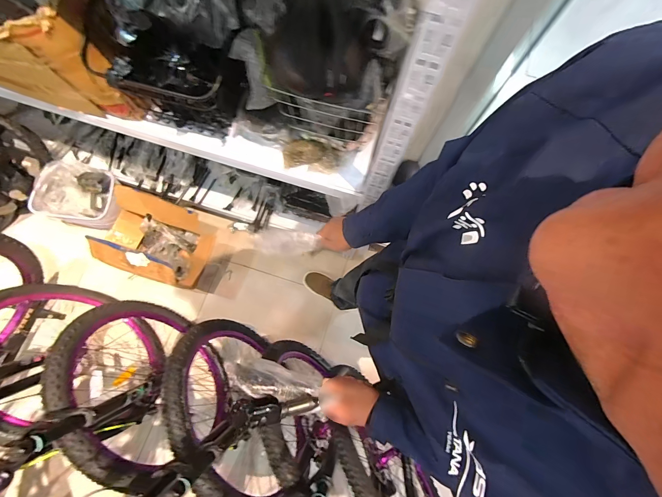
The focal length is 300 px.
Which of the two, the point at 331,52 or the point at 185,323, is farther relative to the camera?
the point at 185,323

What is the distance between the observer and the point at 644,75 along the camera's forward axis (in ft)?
0.603

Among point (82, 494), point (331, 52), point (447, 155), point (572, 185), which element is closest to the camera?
point (572, 185)

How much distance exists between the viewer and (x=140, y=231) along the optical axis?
1.319 m

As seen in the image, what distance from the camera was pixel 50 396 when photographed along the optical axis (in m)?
0.735

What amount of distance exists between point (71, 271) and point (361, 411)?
155.5 centimetres

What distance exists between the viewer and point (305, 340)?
4.570ft

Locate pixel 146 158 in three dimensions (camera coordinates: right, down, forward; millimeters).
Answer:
(-777, -380, 1264)

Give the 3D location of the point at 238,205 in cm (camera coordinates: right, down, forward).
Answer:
(-40.6, -18.8, 131.5)

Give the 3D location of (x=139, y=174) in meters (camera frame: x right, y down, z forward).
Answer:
(-0.822, -0.315, 1.287)

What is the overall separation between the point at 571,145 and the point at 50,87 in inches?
41.34

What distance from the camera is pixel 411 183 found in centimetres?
53.3

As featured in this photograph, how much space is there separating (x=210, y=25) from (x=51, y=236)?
1.273 meters

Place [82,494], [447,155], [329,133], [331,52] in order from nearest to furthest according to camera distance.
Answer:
[447,155] < [331,52] < [329,133] < [82,494]

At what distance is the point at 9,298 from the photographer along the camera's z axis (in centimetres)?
99.7

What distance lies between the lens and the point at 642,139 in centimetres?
17.4

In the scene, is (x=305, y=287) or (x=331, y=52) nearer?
(x=331, y=52)

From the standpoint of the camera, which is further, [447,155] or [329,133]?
[329,133]

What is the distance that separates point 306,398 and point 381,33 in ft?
2.236

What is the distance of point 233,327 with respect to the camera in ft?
3.863

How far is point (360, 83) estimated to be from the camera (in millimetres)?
648

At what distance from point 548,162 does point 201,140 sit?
847 mm

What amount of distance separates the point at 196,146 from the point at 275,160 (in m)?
0.226
